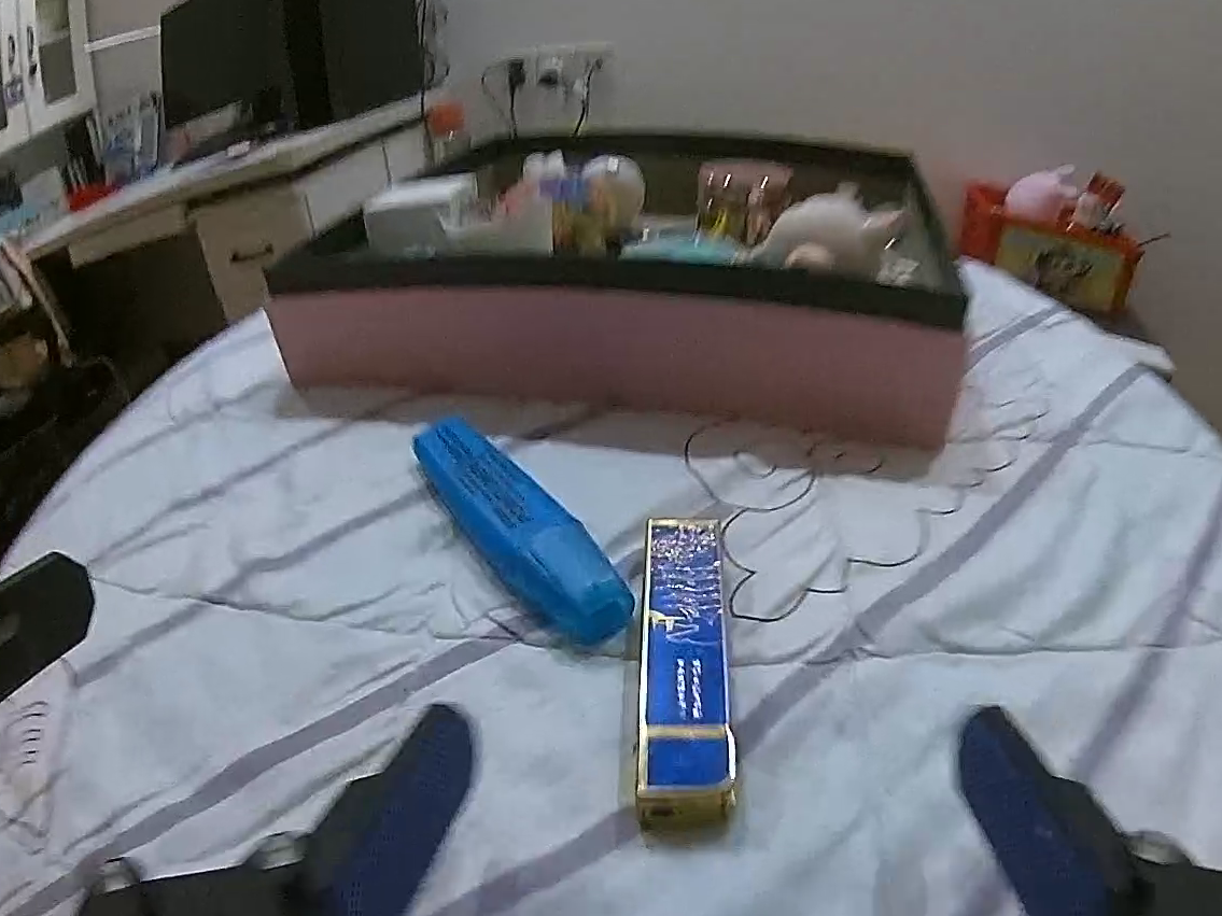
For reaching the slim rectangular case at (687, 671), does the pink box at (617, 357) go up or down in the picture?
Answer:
down
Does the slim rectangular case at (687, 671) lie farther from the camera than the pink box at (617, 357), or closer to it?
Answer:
closer
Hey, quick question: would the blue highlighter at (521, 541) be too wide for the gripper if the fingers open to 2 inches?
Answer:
no
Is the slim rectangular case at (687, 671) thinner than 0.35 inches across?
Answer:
no
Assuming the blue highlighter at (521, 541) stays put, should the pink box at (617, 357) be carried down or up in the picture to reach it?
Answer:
down
